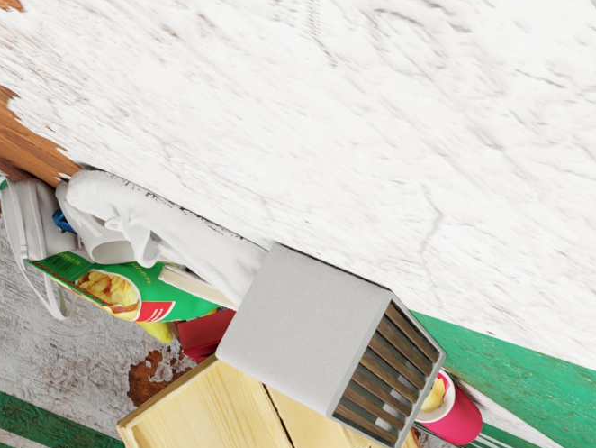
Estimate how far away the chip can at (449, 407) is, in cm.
109.0
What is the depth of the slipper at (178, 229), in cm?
86.3
